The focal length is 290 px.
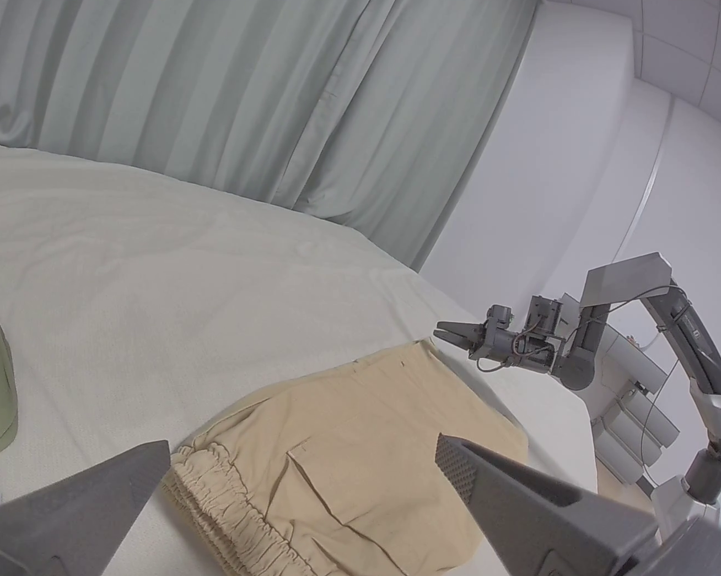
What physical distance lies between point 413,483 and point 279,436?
0.128 m

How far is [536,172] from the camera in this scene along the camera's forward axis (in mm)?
1855

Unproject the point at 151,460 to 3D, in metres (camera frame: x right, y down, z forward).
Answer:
(-0.063, 0.055, 0.065)

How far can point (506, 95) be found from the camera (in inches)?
73.52

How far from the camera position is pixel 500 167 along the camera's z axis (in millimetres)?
1970

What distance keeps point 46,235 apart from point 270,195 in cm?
105.0

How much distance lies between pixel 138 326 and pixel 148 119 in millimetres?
943

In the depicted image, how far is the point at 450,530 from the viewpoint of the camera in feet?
0.612

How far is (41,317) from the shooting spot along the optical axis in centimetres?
15.8

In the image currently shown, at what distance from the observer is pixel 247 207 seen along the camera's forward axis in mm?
943

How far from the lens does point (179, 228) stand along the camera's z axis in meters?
0.492

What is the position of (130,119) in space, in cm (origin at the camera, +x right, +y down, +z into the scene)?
(-73.6, -59.3, 67.9)

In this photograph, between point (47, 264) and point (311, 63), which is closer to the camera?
point (47, 264)

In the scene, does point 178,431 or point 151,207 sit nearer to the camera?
point 178,431

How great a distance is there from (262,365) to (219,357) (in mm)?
48

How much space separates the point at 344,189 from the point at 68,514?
1.540 metres

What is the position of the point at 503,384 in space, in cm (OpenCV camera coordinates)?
(33.7, 21.4, 62.5)

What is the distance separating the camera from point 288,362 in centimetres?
32.0

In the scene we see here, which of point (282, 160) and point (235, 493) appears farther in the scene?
point (282, 160)

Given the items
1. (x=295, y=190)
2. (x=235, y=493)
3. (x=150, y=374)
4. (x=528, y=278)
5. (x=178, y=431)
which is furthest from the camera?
(x=528, y=278)

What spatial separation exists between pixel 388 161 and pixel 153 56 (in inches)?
48.47

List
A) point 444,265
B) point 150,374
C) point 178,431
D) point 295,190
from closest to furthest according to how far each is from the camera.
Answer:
point 178,431
point 150,374
point 295,190
point 444,265

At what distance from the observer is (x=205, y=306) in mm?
323
